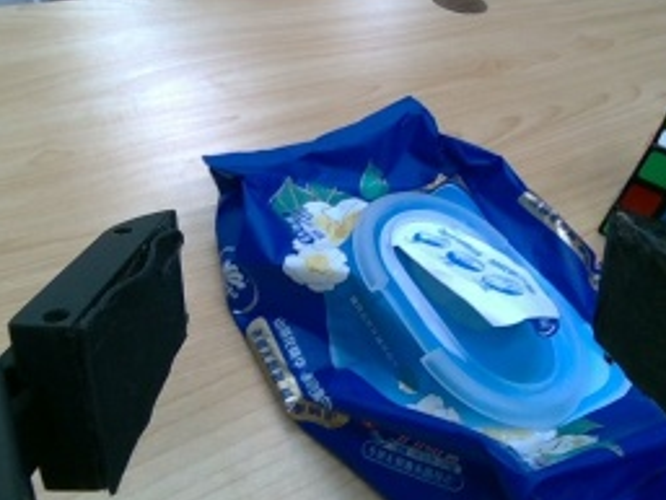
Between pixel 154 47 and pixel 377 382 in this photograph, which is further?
pixel 154 47

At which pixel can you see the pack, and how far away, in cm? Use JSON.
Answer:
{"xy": [304, 262], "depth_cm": 20.3}

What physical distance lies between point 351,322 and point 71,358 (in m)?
0.139

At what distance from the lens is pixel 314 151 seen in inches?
10.16

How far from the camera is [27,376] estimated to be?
6.7 centimetres

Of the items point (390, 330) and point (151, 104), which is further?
point (151, 104)

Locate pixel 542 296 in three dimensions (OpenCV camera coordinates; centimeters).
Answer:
(7.4, 1.6, 20.0)

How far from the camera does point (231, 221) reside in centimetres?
23.7

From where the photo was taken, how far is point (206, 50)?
1.234ft

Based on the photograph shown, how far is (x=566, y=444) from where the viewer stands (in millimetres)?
174

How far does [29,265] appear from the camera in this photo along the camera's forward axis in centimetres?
23.3

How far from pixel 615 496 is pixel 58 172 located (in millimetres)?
266

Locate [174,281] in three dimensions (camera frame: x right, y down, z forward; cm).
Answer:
(-2.5, 0.5, 9.1)

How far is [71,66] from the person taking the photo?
13.57 inches

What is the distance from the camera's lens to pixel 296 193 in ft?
0.773

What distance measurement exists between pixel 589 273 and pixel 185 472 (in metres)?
0.171

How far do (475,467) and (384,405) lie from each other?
0.031 m

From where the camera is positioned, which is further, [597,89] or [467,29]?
[467,29]
